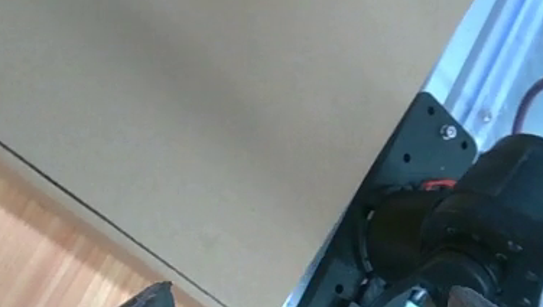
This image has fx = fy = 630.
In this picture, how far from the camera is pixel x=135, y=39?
270 millimetres
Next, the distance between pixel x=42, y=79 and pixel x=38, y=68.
5 millimetres
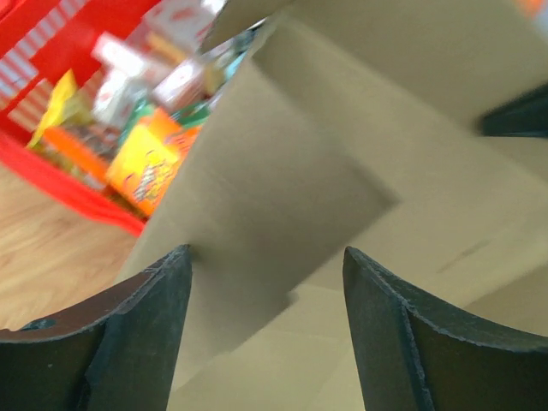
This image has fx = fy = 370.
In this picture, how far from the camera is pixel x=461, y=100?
193 millimetres
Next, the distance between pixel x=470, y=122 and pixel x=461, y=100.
20 millimetres
